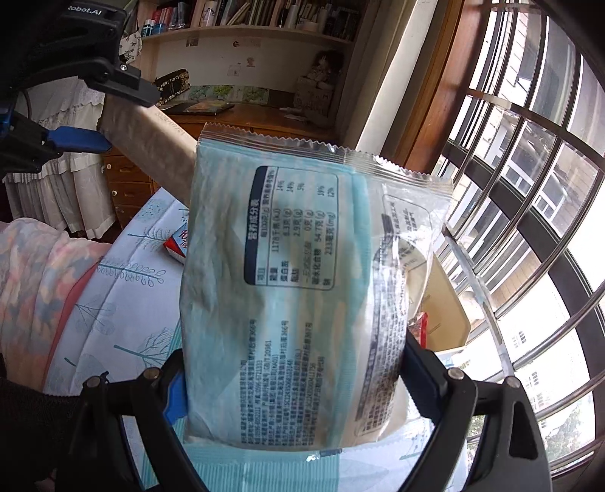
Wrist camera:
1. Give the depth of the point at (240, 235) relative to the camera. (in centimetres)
roughly 7.5 centimetres
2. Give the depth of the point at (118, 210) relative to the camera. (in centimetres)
roughly 104.0 centimetres
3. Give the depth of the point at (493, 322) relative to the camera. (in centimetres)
roughly 33.5 centimetres
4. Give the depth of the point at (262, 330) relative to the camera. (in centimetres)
roughly 7.3 centimetres
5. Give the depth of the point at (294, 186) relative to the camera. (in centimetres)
roughly 8.0 centimetres
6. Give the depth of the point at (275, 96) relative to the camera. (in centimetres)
roughly 111.2 centimetres
